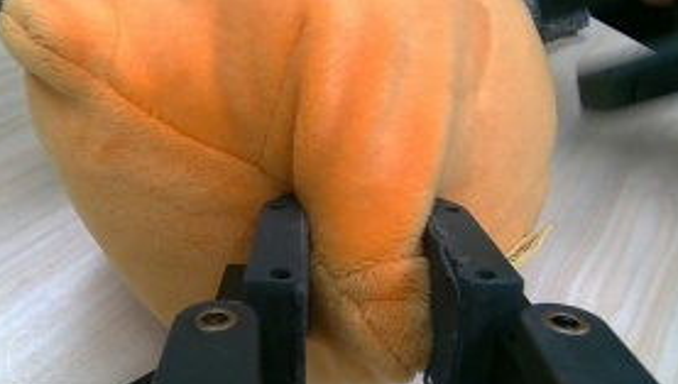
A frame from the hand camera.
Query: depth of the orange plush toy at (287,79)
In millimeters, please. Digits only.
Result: 92
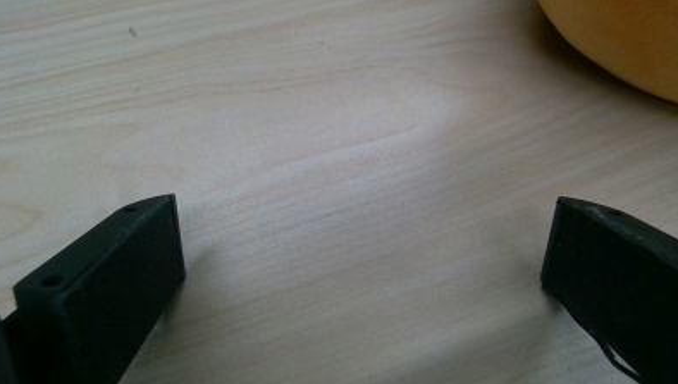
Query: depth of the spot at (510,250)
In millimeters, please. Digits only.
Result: 104
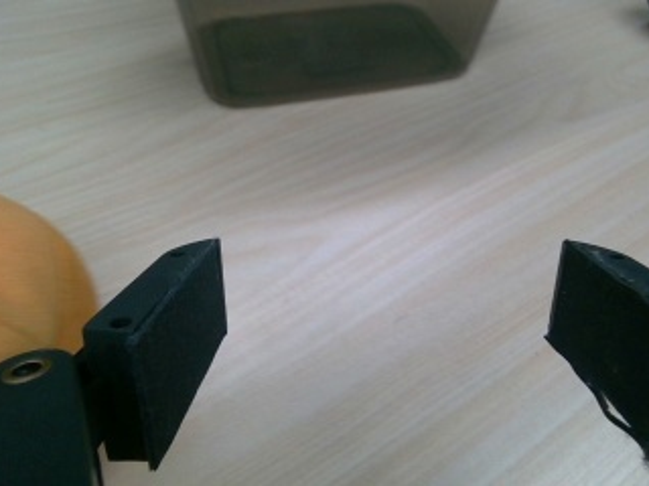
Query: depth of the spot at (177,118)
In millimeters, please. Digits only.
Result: 288
